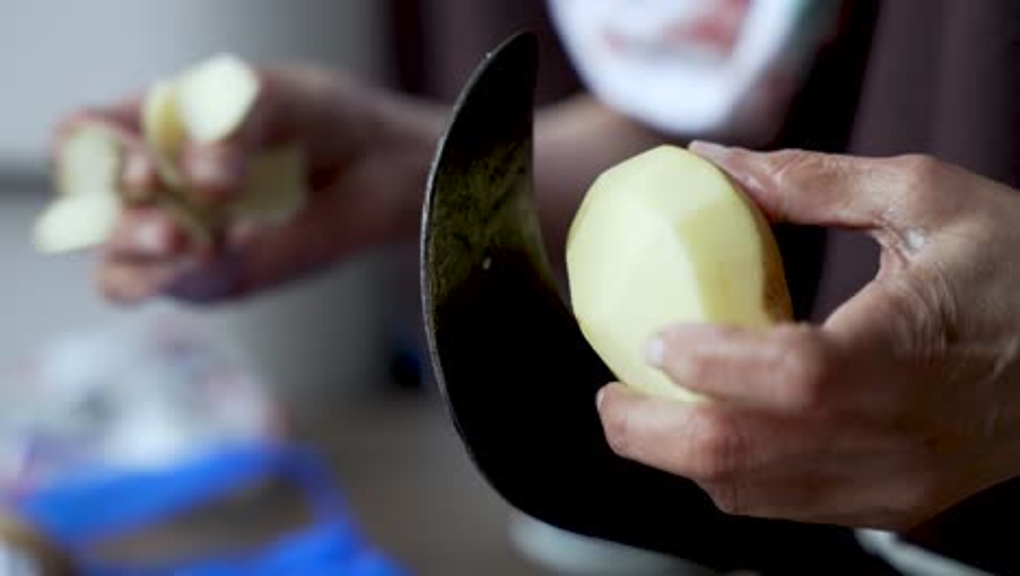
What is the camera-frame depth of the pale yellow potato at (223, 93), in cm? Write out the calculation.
Edges: (218, 54), (218, 141)
Actual span parallel to the image plane: about 3.8 cm
Span in the image = 141 - 54 = 87 px
Focal length: about 2280 px
Depth = focal length * actual span / span in the image = 2280 * 3.8 / 87 = 99.6 cm
